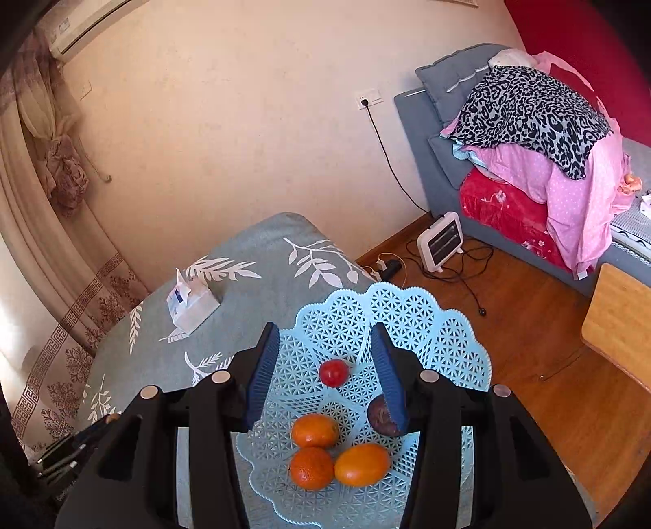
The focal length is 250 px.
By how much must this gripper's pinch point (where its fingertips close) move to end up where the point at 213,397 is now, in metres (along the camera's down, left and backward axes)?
(0.004, 0.035, 0.064)

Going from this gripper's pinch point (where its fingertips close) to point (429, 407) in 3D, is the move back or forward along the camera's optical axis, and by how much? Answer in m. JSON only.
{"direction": "back", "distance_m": 0.067}

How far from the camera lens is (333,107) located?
3.666ft

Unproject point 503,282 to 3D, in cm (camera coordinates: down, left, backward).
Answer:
(7.4, -89.4, -100.5)

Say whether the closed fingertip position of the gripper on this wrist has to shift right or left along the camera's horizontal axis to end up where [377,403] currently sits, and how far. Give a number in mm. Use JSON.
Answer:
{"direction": "right", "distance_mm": 44}

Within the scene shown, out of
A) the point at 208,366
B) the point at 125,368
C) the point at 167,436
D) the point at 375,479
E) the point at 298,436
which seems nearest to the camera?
the point at 167,436

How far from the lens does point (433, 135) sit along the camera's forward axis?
119.1 cm

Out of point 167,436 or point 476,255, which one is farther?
point 476,255

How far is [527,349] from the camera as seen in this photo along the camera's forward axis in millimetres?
724

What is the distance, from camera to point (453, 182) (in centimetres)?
123.0

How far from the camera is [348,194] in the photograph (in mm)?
1348

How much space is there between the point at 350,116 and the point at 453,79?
68.0 cm

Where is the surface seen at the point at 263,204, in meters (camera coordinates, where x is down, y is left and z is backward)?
(-0.312, 0.299, -1.205)

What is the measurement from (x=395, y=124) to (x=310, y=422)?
1516mm

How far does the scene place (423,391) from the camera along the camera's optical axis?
70 mm

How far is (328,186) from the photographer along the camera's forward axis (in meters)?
1.289

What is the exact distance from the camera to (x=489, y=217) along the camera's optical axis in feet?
3.491

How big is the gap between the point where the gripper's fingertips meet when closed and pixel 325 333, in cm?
13.1

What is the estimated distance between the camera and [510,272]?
3.345 feet

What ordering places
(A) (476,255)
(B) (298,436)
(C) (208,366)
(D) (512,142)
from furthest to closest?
(A) (476,255) > (D) (512,142) > (C) (208,366) > (B) (298,436)

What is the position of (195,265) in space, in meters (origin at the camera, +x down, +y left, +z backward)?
(-0.005, 0.331, -0.595)

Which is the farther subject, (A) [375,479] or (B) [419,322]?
(B) [419,322]

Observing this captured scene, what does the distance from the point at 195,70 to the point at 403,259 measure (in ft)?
5.112

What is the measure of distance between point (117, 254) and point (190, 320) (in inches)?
37.71

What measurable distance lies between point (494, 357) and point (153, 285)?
1669 mm

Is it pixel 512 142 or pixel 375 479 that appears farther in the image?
pixel 512 142

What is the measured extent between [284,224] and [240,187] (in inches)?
27.10
